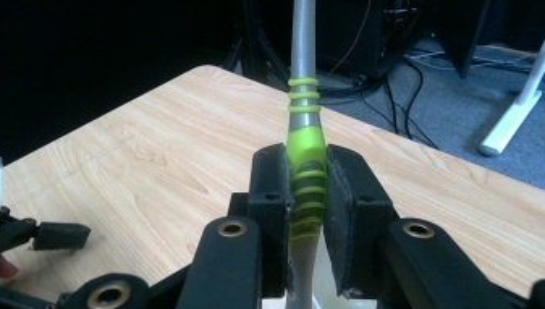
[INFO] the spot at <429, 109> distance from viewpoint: 1485 mm
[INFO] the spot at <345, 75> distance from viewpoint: 1684 mm
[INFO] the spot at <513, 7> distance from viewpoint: 1682 mm
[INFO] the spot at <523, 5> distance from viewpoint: 1653 mm
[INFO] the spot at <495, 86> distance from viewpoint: 1570 mm
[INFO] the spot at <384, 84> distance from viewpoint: 1655 mm
